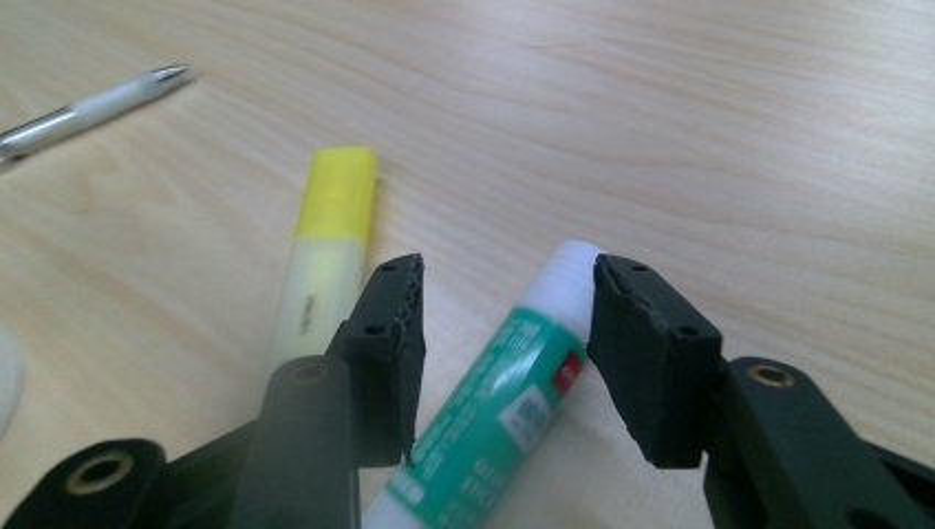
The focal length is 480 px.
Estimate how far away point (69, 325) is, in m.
0.172
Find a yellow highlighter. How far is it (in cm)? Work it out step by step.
Position in the image: (320, 258)
Endpoints: (292, 253), (365, 267)
Size in pixels = sqrt((365 - 292)^2 + (267 - 253)^2) = 74 px
Actual size: about 2.4 cm
Depth = focal length * actual size / size in pixels = 480 * 2.4 / 74 = 15.6 cm
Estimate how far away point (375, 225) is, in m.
0.178
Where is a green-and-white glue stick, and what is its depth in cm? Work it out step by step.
Position in the image: (501, 402)
Endpoints: (466, 377), (545, 433)
Size in pixels = sqrt((545 - 466)^2 + (433 - 377)^2) = 97 px
Actual size: about 2.4 cm
Depth = focal length * actual size / size in pixels = 480 * 2.4 / 97 = 11.9 cm
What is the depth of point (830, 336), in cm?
13.9
